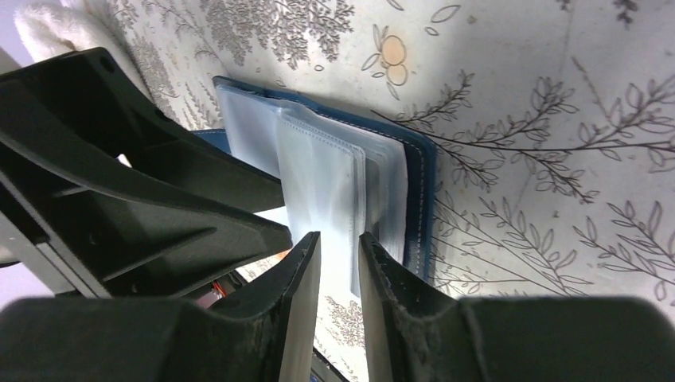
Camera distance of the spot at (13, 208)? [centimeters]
around 12.7 cm

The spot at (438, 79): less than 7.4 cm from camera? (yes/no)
no

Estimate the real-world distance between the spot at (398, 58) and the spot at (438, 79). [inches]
around 0.7 in

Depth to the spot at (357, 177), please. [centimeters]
around 14.5 cm

